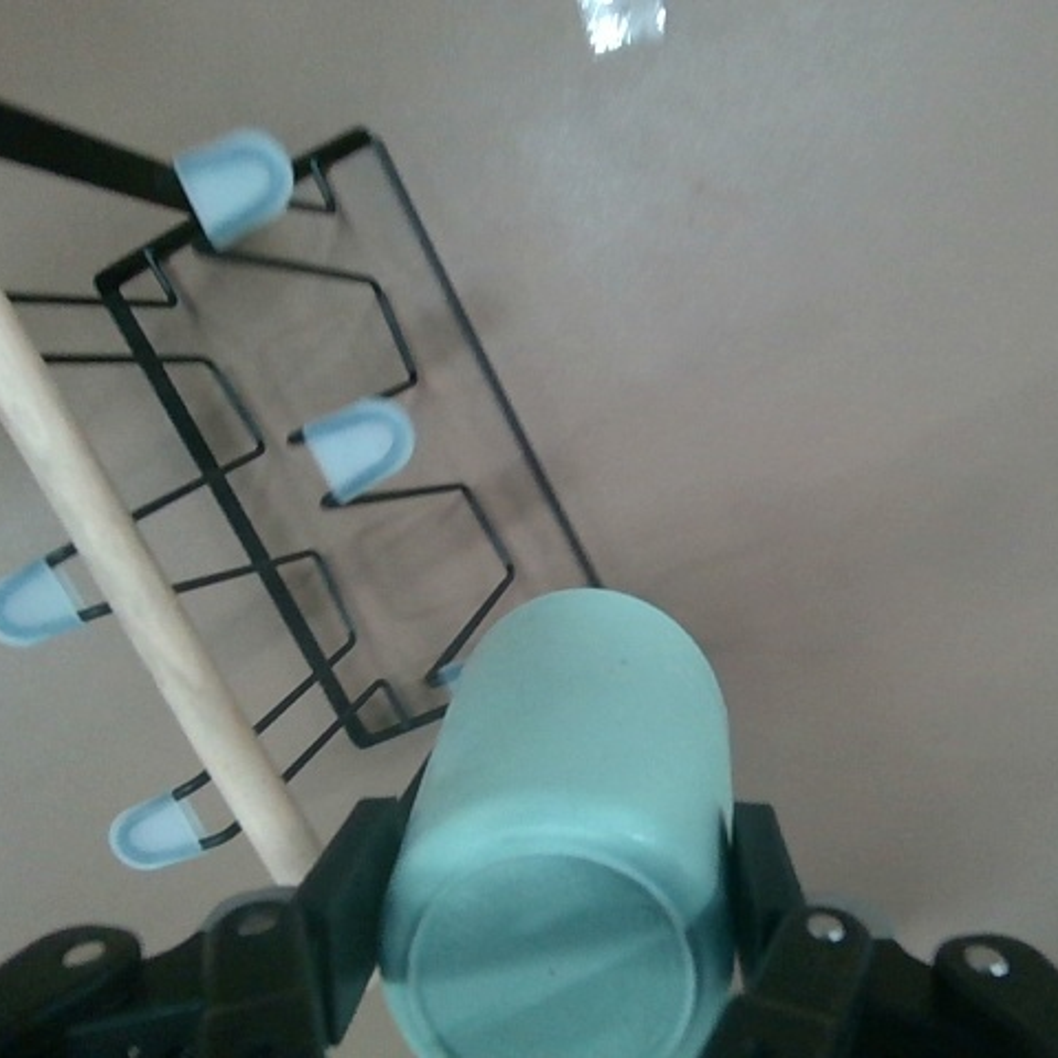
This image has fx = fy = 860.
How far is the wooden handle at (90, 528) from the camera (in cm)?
16.0
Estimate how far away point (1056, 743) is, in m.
0.370
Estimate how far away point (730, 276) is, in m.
0.338
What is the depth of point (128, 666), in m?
0.394
